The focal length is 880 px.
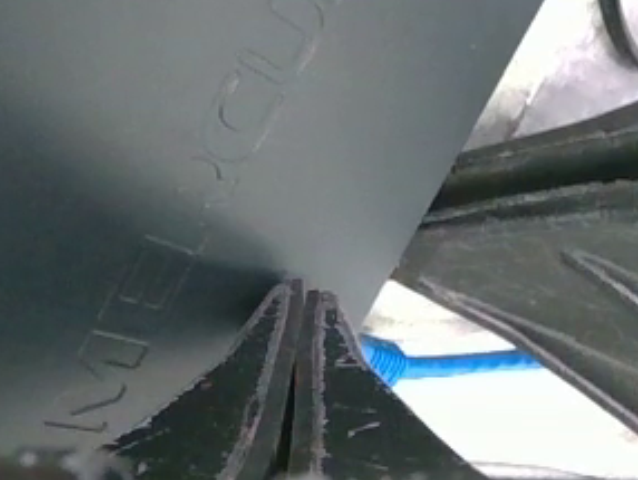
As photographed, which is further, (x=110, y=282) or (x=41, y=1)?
(x=110, y=282)

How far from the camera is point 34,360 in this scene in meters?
0.126

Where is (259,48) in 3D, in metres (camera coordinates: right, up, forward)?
(-0.009, 0.028, 0.127)

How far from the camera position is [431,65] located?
0.150 m

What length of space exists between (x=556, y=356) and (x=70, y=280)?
0.108 metres

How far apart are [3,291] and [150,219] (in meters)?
0.023

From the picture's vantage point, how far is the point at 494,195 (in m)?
0.179

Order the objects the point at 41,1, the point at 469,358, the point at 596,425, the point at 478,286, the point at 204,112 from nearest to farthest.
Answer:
the point at 41,1 → the point at 204,112 → the point at 478,286 → the point at 469,358 → the point at 596,425

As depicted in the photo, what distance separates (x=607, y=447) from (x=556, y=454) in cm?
3.8

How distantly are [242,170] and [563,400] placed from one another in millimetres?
197

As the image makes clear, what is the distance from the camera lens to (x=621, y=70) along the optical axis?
0.233m

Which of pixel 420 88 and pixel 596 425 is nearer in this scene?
pixel 420 88

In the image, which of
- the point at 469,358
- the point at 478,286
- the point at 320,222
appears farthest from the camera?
the point at 469,358

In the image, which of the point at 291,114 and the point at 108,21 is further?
the point at 291,114

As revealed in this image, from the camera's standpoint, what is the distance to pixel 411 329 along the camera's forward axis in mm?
224

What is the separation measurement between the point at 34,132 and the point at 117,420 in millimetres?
52

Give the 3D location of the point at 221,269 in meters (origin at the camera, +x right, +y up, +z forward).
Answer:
(-0.015, -0.004, 0.141)

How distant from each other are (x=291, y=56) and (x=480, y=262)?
6.7 centimetres

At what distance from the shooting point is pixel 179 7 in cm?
11.6

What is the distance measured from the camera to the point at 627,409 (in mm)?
187

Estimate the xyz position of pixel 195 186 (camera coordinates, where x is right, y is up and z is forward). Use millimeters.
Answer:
(-18, 8, 131)

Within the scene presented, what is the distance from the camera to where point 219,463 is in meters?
0.077

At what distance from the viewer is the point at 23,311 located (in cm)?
12.2
